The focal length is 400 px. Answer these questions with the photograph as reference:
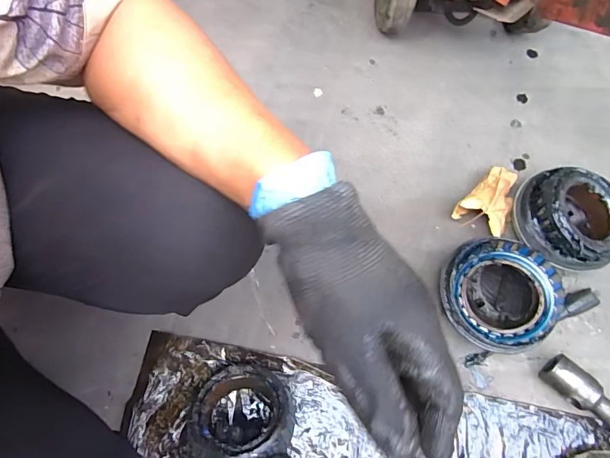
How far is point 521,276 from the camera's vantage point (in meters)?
0.630

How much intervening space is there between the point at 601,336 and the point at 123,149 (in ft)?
2.326

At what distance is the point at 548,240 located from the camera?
0.592 meters

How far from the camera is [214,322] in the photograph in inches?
24.50

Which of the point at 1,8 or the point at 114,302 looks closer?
the point at 1,8

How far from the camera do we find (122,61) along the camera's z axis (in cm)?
25.3

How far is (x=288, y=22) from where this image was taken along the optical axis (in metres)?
0.808

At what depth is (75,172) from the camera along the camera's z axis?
268 millimetres

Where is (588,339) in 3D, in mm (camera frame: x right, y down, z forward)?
(432, 169, 616)

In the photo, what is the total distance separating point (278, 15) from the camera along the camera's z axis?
2.690 feet

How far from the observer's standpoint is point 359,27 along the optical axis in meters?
0.799

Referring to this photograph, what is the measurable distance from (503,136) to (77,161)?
0.696 metres

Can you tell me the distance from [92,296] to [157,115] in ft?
0.526

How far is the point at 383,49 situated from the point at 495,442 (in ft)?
2.262

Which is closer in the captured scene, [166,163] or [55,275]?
[166,163]

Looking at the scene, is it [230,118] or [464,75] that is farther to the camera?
[464,75]

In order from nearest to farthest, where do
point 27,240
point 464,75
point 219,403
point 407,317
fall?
point 407,317
point 27,240
point 219,403
point 464,75

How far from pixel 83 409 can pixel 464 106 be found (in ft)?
2.425

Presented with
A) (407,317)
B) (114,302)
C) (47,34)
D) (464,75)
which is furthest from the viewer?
(464,75)

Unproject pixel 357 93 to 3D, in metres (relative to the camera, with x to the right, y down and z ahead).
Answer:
(0.097, -0.254, 0.746)

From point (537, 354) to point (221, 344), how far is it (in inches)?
18.74

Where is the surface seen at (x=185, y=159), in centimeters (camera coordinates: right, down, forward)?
(-7.6, -4.4, 25.3)

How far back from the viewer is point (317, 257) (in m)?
0.193
